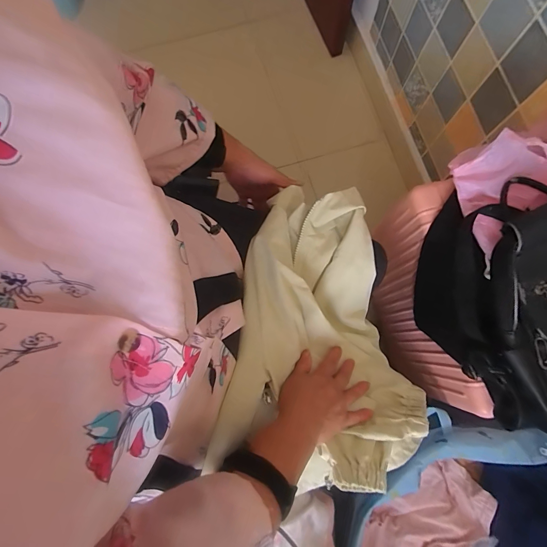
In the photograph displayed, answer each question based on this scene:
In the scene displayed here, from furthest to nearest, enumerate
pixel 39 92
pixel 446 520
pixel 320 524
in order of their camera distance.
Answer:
1. pixel 446 520
2. pixel 320 524
3. pixel 39 92

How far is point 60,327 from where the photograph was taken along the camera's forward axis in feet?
0.591

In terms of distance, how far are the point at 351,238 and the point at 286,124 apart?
1.000 m

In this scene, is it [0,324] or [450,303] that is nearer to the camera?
[0,324]

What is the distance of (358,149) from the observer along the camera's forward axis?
3.922ft

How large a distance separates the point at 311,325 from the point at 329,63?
4.016 feet

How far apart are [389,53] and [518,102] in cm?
55.0

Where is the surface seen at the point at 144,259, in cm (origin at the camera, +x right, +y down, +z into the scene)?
(-7.6, -0.8, 19.7)

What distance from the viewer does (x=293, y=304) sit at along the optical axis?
0.430 meters

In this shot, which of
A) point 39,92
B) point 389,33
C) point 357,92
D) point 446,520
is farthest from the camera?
point 357,92

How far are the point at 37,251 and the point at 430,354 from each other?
2.216 feet

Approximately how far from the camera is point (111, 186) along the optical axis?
7.21 inches

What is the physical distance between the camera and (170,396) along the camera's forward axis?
213 mm

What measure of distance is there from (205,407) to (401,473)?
43.6cm

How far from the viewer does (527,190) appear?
0.514 m

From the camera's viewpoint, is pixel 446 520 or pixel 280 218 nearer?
pixel 280 218

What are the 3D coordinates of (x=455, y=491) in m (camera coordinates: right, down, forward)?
(0.355, 0.425, 0.653)

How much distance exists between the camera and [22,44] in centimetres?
16.0

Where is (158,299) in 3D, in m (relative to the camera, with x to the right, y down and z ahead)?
(-0.069, 0.016, 0.203)

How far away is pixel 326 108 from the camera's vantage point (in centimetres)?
127.8

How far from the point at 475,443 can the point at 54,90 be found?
2.471 feet

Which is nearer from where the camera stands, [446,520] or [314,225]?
[314,225]

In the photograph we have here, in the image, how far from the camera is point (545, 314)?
0.465 m
